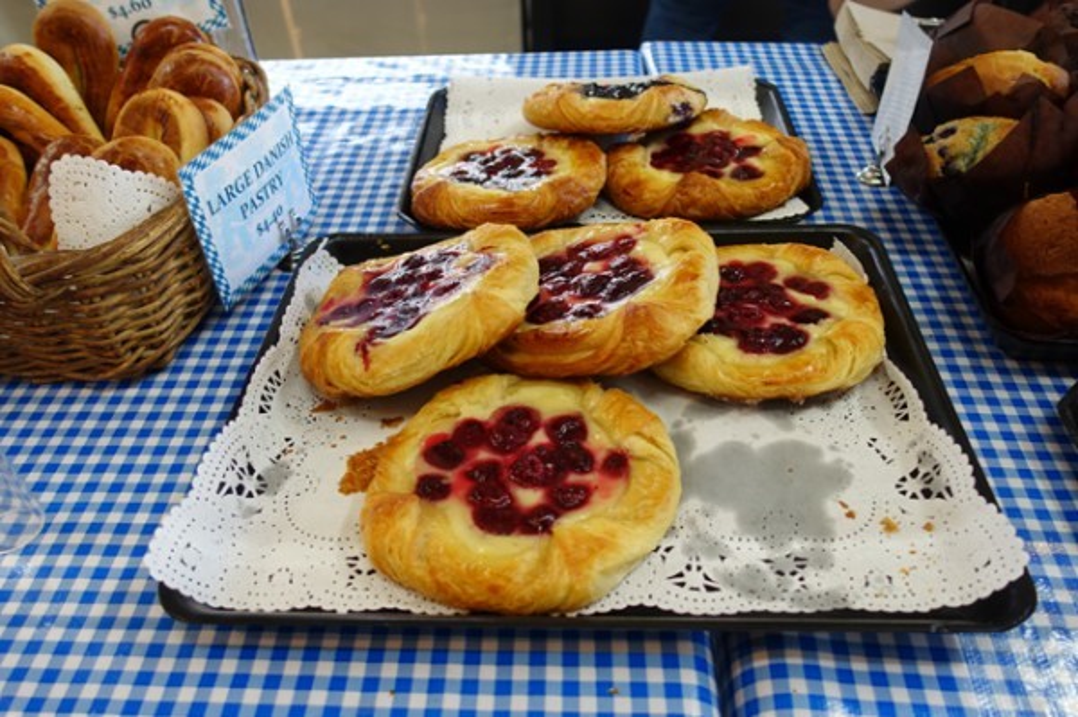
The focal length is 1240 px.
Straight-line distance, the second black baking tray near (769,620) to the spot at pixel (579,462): 0.115 m.
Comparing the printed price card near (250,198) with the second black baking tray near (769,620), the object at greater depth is the printed price card.
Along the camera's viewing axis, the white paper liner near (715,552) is 0.570 m out.
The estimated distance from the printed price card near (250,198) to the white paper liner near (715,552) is 0.340 m.
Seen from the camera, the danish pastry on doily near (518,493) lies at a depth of 0.573 m.
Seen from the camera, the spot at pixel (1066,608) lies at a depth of 0.551 m.
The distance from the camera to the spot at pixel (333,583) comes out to 0.564 m.
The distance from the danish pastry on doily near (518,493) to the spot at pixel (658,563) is 0.072 m.
